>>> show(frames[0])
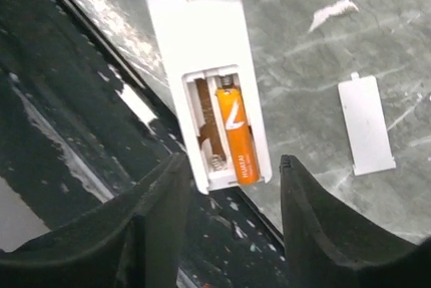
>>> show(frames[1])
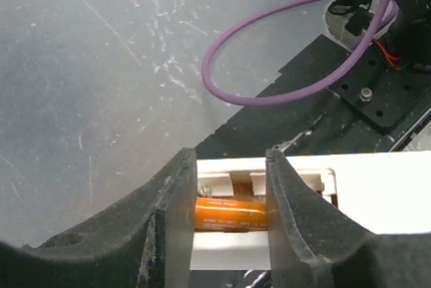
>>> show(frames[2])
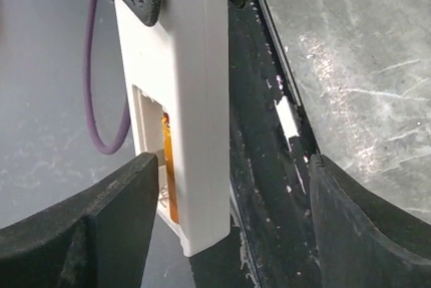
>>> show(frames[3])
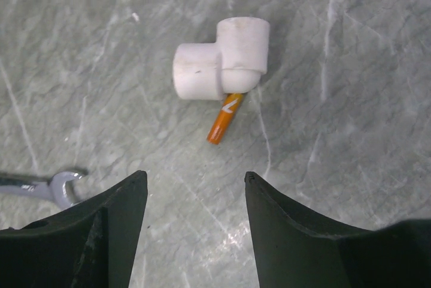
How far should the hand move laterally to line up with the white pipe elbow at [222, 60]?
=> 1.6 cm to the right
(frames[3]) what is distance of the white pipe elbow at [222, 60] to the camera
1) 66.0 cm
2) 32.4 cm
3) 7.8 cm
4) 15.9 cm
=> 4)
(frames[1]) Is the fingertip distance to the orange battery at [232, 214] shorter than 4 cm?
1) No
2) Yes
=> 2)
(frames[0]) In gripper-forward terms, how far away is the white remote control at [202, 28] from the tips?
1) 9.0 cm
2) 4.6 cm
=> 2)
